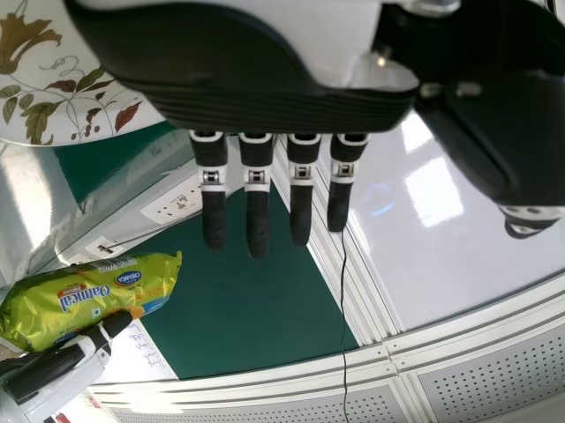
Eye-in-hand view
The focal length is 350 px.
Input: Please compare the spot at (308, 382) and the spot at (168, 407) and say which is nearer to the camera. Tell me briefly.
Output: I'd say the spot at (308, 382).
Input: How far off is the spot at (133, 204) from whoever took this picture? Tell me briefly.
Output: Looks like 66.8 centimeters.
Input: Depth estimate for the spot at (354, 233), please. Tell me briefly.
Output: Around 66.0 centimeters.
Input: Please give distance of the spot at (200, 286) from the spot at (168, 407). Tell me briefly.
Output: About 55.3 centimeters.
Input: How far off is the spot at (133, 204) from the spot at (354, 233)? Tell me briefly.
Output: My estimate is 45.1 centimeters.
Input: What's the distance to the spot at (200, 286) from the camera position? Tell me briefly.
Output: It's 77.5 centimeters away.
Input: Depth of the spot at (485, 301) from the viewer? Tell me briefly.
Output: Around 61.4 centimeters.
Input: Looking at this photo, what's the depth of the spot at (405, 327)? Tell me briefly.
Output: 67.4 centimeters, roughly.
